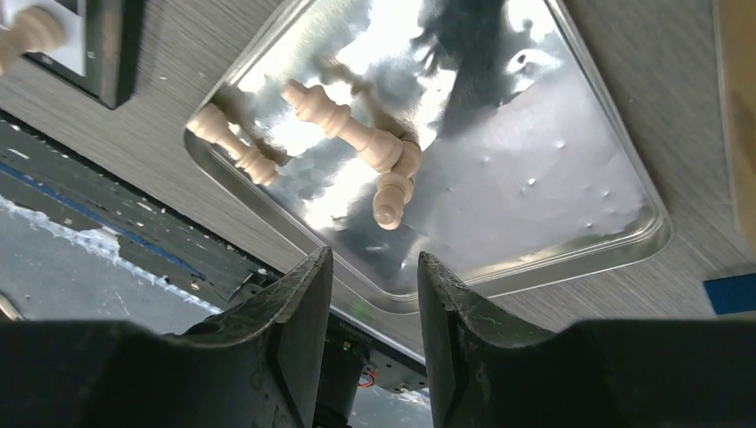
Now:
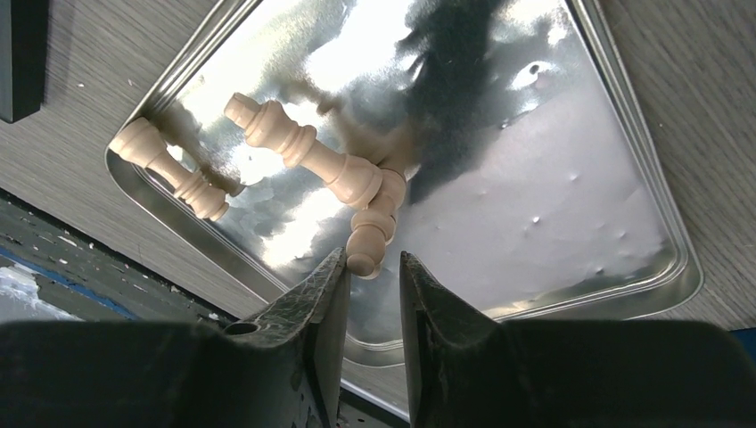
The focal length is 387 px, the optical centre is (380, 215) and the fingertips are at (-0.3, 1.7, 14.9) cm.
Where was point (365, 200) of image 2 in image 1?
[388, 165]
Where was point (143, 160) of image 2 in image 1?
[212, 136]
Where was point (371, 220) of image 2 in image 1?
[393, 181]
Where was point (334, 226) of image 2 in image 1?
[366, 190]
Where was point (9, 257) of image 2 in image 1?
[98, 220]
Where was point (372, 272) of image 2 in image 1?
[393, 221]
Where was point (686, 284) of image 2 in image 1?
[663, 237]
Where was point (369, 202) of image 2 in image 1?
[392, 167]
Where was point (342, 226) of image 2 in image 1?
[371, 190]
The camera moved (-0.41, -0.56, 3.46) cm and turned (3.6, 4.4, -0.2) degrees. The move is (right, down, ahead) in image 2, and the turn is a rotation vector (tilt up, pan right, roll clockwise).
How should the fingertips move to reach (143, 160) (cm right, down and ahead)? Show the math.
Same point in image 1: (212, 136)
Lens distortion: small
Without the rotation = (212, 136) rotated by (-3.6, -4.4, 0.2) degrees = (178, 158)
Disparity in x = 178 − 143 = 35 px
Pixels from centre = 178 − 380 = -202 px
Depth = (focal length × move right − pixels from centre × move ahead) ÷ disparity = (387 × (-0.41) − (-202) × 3.46) ÷ 35 = (-158.67 − (-698.92)) ÷ 35 = 540.25 ÷ 35 = 15.4 cm
Right of the camera = (x − centre x) × depth ÷ focal length = (143 − 380) × 15.4 ÷ 387 = -9.4 cm
Down from the camera = (y − centre y) × depth ÷ focal length = (160 − 215) × 15.4 ÷ 387 = -2.2 cm
Offset = (right, down, depth) − fingertips = (-9.4, -2.2, 15.4) − (-0.3, 1.7, 14.9) = (-9.1, -3.9, 0.5) cm
Between the fingers? no
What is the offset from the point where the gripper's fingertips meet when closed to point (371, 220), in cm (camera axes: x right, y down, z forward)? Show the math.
Same point in image 1: (393, 181)
Lens distortion: small
Without the rotation = (393, 181) rotated by (-3.6, -4.4, 0.2) degrees = (363, 205)
Disparity in y = 205 − 220 = -15 px
Pixels from centre = 205 − 215 = -10 px
Depth = (focal length × move down − pixels from centre × move ahead) ÷ disparity = (387 × (-0.56) − (-10) × 3.46) ÷ (-15) = (-216.72 − (-34.6)) ÷ (-15) = -182.12 ÷ (-15) = 12.1 cm
Right of the camera = (x − centre x) × depth ÷ focal length = (371 − 380) × 12.1 ÷ 387 = -0.3 cm
Down from the camera = (y − centre y) × depth ÷ focal length = (220 − 215) × 12.1 ÷ 387 = 0.2 cm
Offset = (right, down, depth) − fingertips = (-0.3, 0.2, 12.1) − (-0.3, 1.7, 14.9) = (0.0, -1.5, -2.8) cm
Between the fingers? no
